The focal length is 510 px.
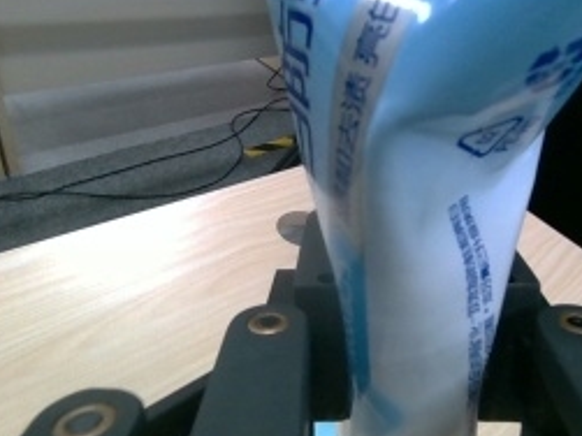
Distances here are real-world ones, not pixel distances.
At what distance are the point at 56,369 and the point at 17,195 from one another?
47.34 inches

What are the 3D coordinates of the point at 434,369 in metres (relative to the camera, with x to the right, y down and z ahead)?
(0.021, 0.022, 0.070)

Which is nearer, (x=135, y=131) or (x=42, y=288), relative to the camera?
(x=42, y=288)

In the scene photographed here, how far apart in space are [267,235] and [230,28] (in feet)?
4.291

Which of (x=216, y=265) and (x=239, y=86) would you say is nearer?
(x=216, y=265)

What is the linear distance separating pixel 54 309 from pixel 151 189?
1199 mm

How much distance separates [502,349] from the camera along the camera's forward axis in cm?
7.9

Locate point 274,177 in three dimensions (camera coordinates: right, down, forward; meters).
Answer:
(-0.015, -0.042, 0.522)

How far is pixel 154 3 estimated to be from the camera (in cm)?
140.0

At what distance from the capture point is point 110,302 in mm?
379

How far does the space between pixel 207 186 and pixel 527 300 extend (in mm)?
1538

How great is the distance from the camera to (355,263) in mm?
63

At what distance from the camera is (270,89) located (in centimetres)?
204.6

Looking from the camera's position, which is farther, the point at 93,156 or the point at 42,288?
the point at 93,156

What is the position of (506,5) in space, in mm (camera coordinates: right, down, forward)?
(20, -19, 44)

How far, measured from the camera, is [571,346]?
65 mm

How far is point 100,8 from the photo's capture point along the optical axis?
132.1 centimetres

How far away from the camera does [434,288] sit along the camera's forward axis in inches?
2.46

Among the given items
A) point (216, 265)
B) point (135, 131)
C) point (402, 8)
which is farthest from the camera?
point (135, 131)

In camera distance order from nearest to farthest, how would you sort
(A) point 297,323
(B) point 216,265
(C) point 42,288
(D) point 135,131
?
(A) point 297,323 < (C) point 42,288 < (B) point 216,265 < (D) point 135,131

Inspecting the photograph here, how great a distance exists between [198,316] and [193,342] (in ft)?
0.074

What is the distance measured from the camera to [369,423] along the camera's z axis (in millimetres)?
79

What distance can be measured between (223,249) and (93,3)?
44.18 inches
